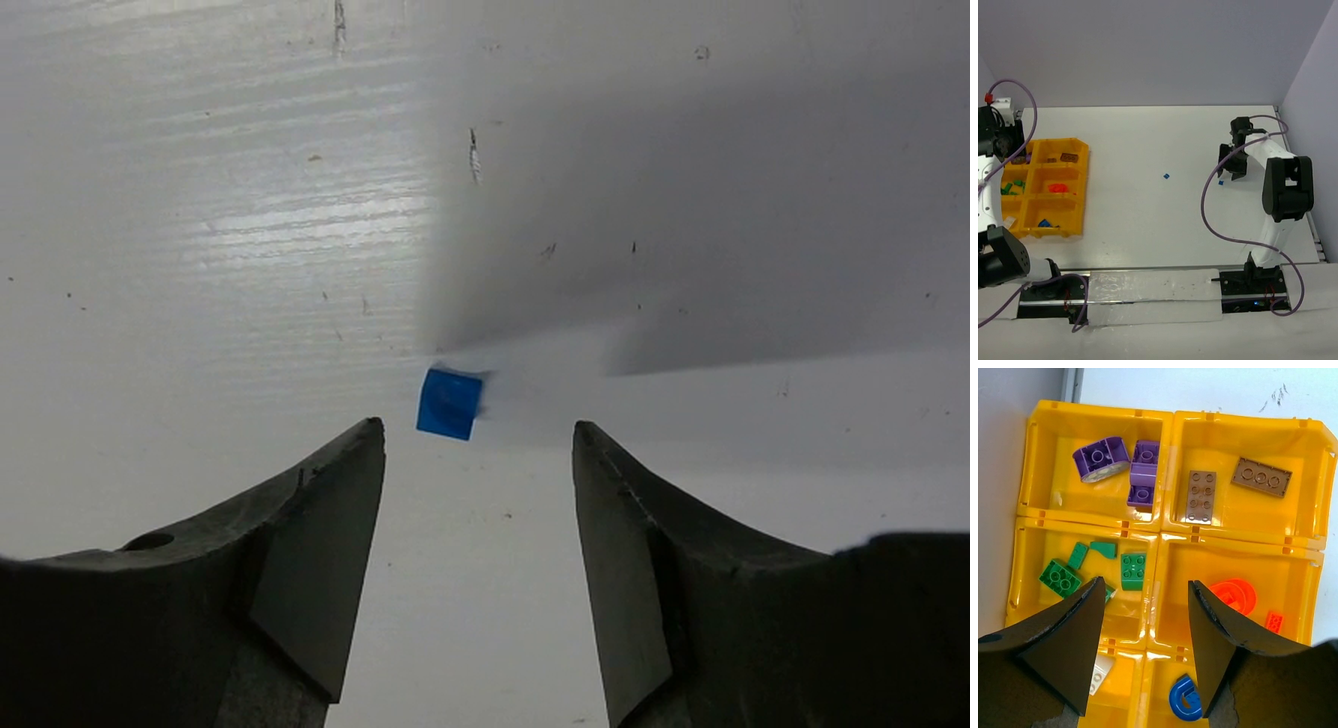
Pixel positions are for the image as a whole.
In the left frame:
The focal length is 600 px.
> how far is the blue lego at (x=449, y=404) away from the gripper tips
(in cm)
Distance is 2.2cm.
